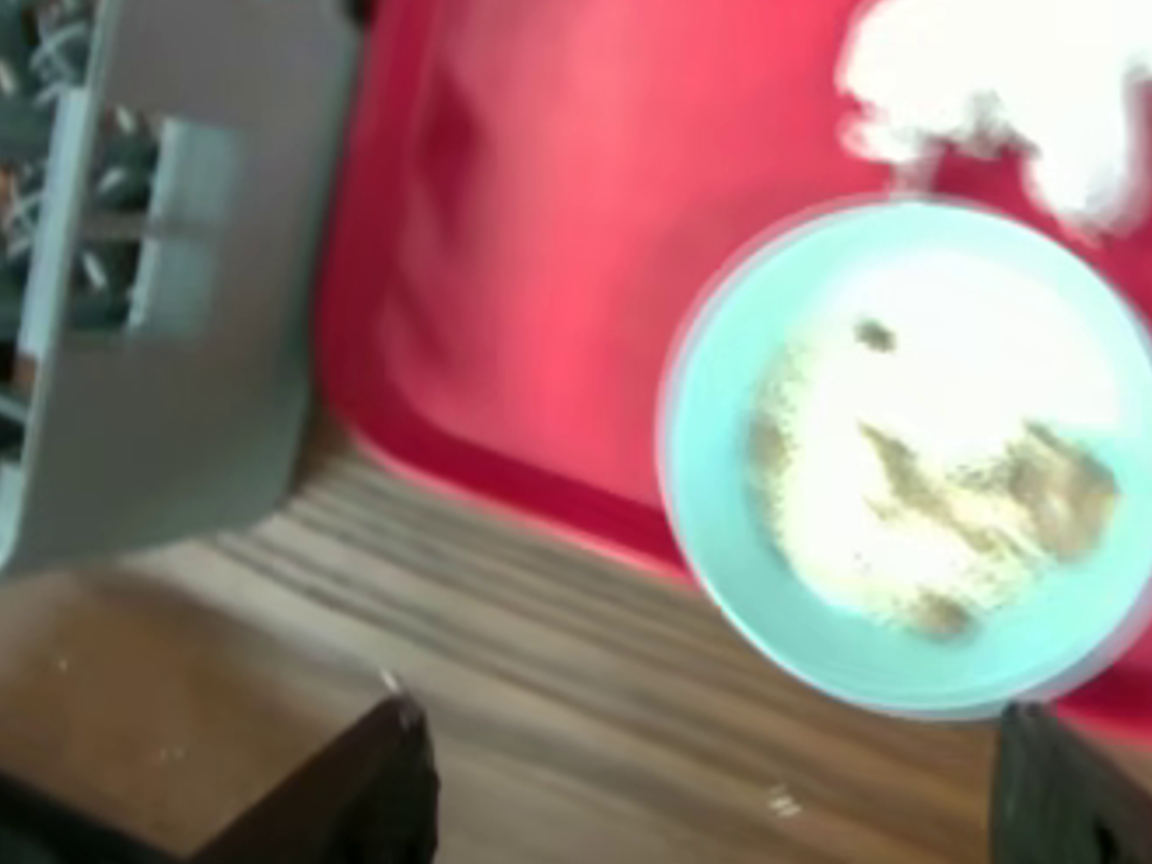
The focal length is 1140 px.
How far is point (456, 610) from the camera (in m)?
0.361
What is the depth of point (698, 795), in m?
0.341
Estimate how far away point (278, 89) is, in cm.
31.8
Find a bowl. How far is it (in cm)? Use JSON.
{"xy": [1052, 638], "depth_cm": 28.8}
